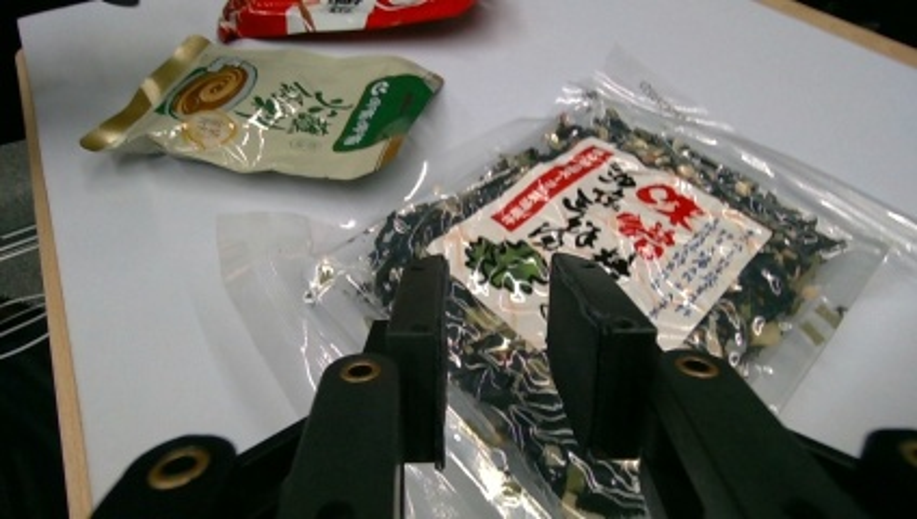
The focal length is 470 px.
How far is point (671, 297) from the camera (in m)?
0.187
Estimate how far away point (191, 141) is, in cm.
25.3
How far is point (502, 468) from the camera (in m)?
0.151
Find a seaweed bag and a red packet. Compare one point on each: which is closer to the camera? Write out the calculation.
Seaweed bag: at (626, 182), depth ~ 22.6 cm
Red packet: at (247, 22), depth ~ 34.3 cm
Depths: 22.6 < 34.3
Closer: seaweed bag
